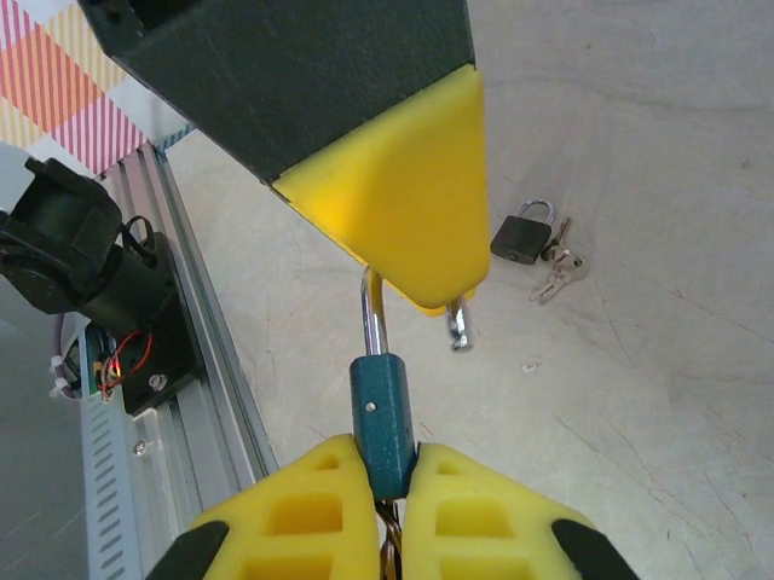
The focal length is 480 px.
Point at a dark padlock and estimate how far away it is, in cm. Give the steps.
Pixel: (523, 238)
Edge pixels: (507, 218), (546, 243)
Apparent size = √((546 − 507)² + (243 − 218)²) = 46 px
True size ≈ 3.2 cm
Depth = focal length × true size ÷ apparent size = 480 × 3.2 ÷ 46 = 33.4 cm
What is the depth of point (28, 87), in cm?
54.2
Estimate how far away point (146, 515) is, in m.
0.319
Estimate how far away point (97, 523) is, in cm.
33.1
